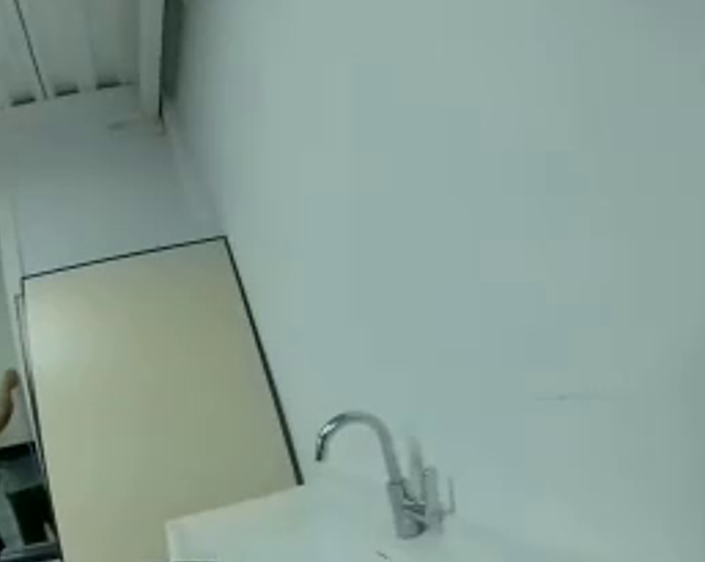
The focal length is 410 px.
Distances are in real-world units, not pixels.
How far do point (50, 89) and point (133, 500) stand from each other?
2.192 metres

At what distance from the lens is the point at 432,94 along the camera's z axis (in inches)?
25.24

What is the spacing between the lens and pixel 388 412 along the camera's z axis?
35.01 inches

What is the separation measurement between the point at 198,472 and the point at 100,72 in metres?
2.148

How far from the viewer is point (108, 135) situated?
2.061 metres

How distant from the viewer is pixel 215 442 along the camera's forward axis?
4.434 ft

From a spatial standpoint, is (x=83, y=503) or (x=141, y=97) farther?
(x=141, y=97)

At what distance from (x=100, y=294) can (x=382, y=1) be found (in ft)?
4.589

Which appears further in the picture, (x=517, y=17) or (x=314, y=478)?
(x=314, y=478)

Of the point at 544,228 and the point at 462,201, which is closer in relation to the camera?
the point at 544,228

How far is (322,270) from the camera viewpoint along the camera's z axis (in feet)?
3.484

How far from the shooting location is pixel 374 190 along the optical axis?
81.7 centimetres

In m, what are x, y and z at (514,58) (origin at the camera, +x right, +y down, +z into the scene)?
(0.207, -0.269, 0.508)

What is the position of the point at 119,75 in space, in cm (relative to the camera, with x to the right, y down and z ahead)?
(-121.2, -122.3, 202.0)

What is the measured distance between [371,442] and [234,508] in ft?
1.523

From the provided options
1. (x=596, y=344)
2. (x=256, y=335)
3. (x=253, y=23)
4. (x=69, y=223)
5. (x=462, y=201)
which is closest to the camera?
(x=596, y=344)

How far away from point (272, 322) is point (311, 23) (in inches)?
36.97

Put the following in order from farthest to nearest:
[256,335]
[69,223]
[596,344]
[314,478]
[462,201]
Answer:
[69,223] > [256,335] > [314,478] > [462,201] > [596,344]

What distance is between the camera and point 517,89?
0.518 metres

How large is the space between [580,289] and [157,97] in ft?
7.455

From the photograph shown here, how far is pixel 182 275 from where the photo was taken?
161.3 centimetres

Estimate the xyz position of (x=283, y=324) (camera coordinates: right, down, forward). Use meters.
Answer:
(-0.220, 0.141, 1.355)

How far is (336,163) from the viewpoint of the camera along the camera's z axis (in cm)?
91.4
